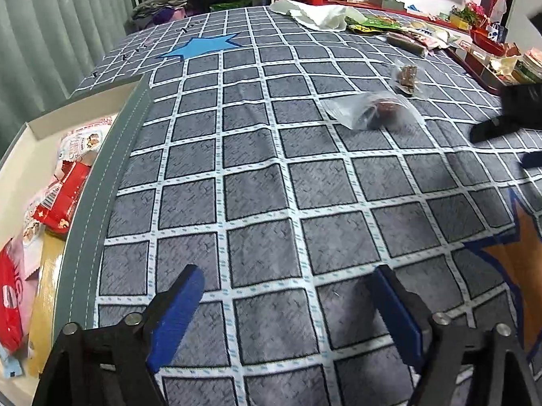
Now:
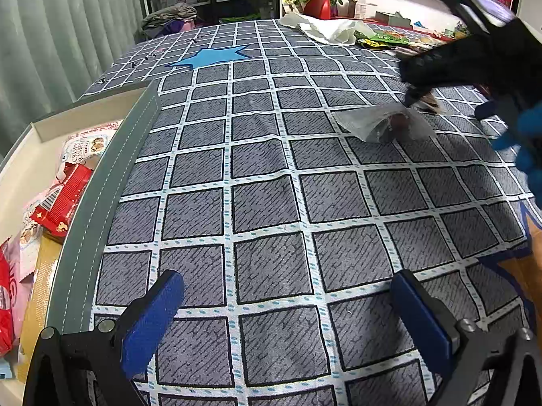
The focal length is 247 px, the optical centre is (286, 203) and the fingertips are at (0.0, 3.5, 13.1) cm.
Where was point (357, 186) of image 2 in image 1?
[344, 173]
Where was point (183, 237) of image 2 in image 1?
[179, 226]
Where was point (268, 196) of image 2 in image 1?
[258, 185]
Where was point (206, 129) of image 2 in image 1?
[198, 120]
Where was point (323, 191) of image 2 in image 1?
[311, 179]
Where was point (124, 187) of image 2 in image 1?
[121, 181]
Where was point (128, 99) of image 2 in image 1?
[121, 94]
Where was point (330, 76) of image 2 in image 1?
[319, 63]
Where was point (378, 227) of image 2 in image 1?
[364, 213]
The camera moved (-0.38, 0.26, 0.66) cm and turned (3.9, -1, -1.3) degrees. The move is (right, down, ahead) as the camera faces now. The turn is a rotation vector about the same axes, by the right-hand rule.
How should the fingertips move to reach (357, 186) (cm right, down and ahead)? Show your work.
In image 1: (344, 173)
Lens distortion: small
With the camera's turn undone = (344, 173) rotated by (-3.9, 1, 1.3) degrees = (349, 191)
Parallax in x = 349 − 357 = -8 px, too small to triangulate
Estimated depth ≈ 14.7 cm
Right of the camera = (x − centre x) × depth ÷ focal length = (357 − 286) × 14.7 ÷ 247 = 4.2 cm
Down from the camera = (y − centre y) × depth ÷ focal length = (186 − 203) × 14.7 ÷ 247 = -1.0 cm
From the fingertips = (right, down, depth) − fingertips = (4.2, -1.0, 14.7) − (0.0, 3.5, 13.1) = (4.2, -4.5, 1.6) cm
Between the fingers? no
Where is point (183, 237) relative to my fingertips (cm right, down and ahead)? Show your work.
In image 1: (179, 226)
Lens distortion: small
With the camera's turn undone = (179, 226) rotated by (-3.9, 1, 1.3) degrees = (183, 240)
Parallax in y = 240 − 237 = 3 px, too small to triangulate
Estimated depth ≈ 12.6 cm
Right of the camera ≈ -5.6 cm
Down from the camera ≈ 1.9 cm
From the fingertips = (right, down, depth) − fingertips = (-5.6, 1.9, 12.6) − (0.0, 3.5, 13.1) = (-5.6, -1.6, -0.5) cm
Between the fingers? no
